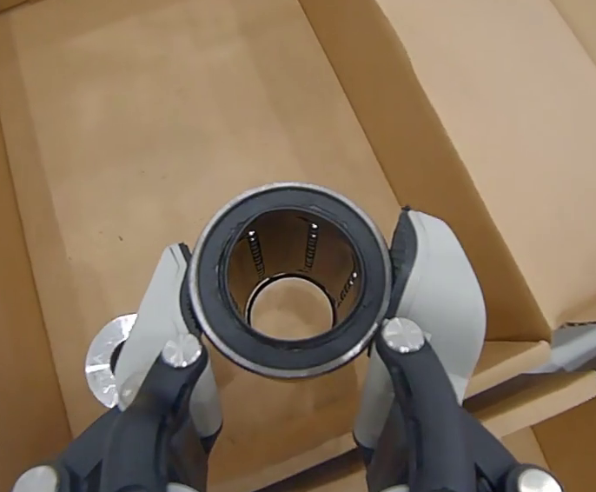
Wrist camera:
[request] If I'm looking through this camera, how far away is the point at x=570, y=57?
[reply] It's 0.268 metres away.
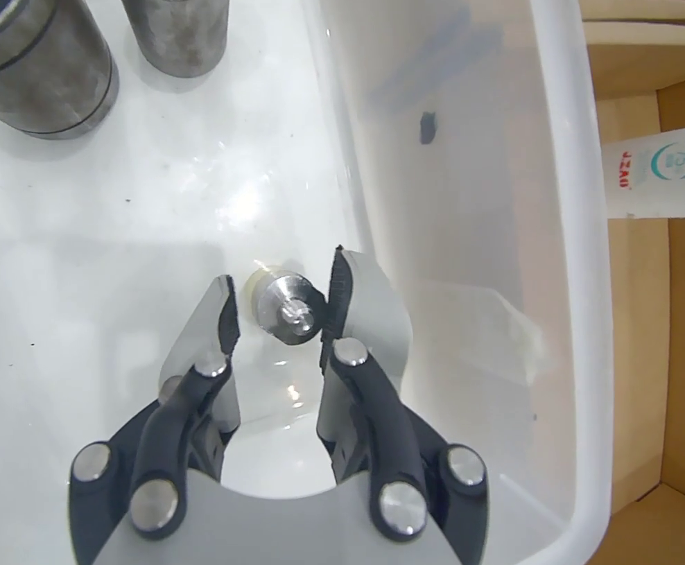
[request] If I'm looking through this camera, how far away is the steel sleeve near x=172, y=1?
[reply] It's 0.085 metres away.
